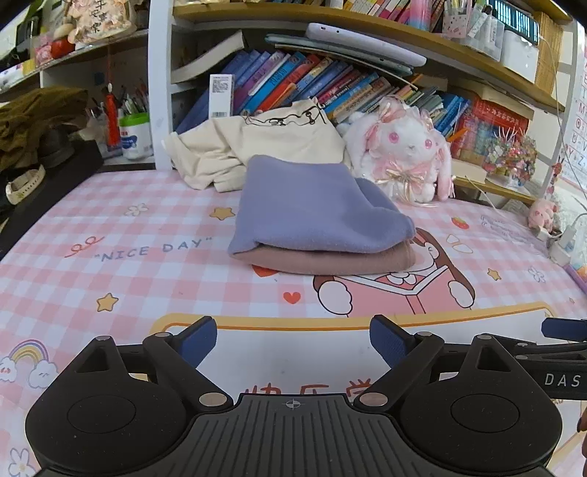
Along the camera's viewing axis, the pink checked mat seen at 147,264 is 27 cm out.
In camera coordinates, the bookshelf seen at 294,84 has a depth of 46 cm.
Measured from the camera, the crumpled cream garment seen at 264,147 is 45 cm away.
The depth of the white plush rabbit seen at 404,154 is 41 cm.
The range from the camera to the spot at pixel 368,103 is 49 cm.
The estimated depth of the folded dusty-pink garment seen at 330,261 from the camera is 28 cm.
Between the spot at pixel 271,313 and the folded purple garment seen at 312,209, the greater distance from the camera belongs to the folded purple garment seen at 312,209.
